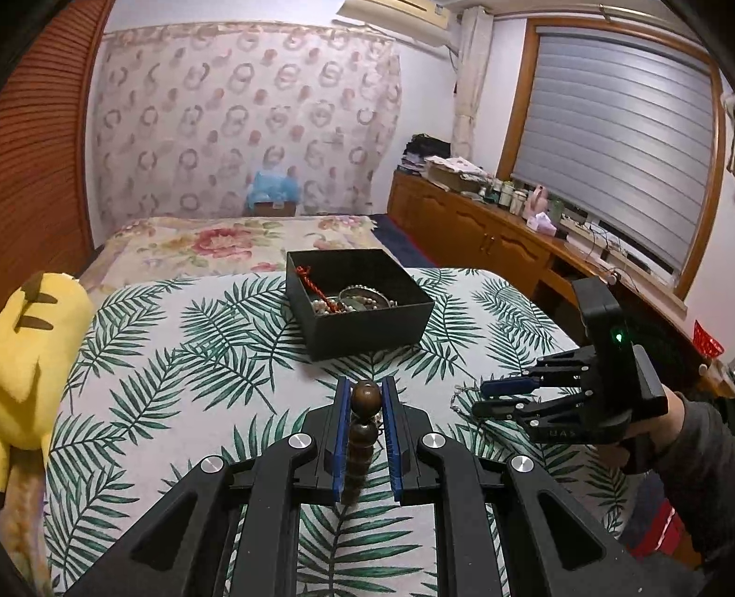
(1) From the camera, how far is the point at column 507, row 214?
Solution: roughly 1.56 m
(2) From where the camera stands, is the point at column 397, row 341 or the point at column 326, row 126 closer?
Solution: the point at column 397, row 341
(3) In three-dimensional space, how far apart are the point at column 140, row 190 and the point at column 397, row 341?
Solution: roughly 2.16 m
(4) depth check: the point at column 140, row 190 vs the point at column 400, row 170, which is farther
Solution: the point at column 400, row 170
